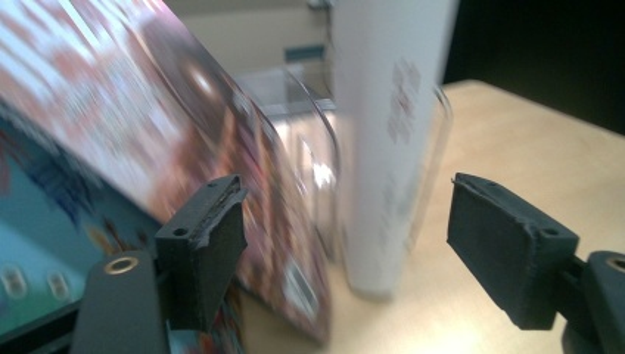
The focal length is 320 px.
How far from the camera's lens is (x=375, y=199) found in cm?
20.2

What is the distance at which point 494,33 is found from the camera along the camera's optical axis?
1370 millimetres

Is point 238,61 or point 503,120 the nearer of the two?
point 503,120

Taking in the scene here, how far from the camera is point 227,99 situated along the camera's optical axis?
23.8 cm

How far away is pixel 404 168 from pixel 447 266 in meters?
0.137

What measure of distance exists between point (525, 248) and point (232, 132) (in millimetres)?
186

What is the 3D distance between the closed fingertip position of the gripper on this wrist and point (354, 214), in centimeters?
10.8

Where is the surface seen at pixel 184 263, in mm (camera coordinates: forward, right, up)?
(65, -26, -18)

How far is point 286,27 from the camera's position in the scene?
141.8 centimetres

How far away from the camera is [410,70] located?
0.158 metres

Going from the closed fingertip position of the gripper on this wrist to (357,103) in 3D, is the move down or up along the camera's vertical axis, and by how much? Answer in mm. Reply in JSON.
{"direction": "up", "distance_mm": 46}

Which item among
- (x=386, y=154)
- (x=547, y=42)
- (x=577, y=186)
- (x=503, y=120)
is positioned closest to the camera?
(x=386, y=154)

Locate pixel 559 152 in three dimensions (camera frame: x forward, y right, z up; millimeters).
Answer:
(434, 340, 32)

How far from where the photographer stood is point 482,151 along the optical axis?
43.4 centimetres

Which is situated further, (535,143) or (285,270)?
(535,143)

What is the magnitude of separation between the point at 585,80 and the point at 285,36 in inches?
45.52

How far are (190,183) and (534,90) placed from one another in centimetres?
148.9

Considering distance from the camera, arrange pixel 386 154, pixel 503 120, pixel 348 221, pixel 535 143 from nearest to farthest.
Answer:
pixel 386 154, pixel 348 221, pixel 535 143, pixel 503 120

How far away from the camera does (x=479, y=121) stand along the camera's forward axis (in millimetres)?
504

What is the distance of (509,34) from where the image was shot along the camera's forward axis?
1309 millimetres

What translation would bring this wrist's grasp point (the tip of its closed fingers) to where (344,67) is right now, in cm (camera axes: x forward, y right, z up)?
(6.2, 0.7, 6.6)

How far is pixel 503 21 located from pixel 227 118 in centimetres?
151.8

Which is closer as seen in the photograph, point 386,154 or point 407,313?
point 386,154

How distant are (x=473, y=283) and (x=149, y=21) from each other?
1.017 feet

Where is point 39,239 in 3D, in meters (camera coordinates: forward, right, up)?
(0.107, -0.093, -0.022)

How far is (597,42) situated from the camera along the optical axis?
1023 millimetres

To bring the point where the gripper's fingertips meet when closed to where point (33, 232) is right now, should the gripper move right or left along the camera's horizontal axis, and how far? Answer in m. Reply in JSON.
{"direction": "left", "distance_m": 0.104}
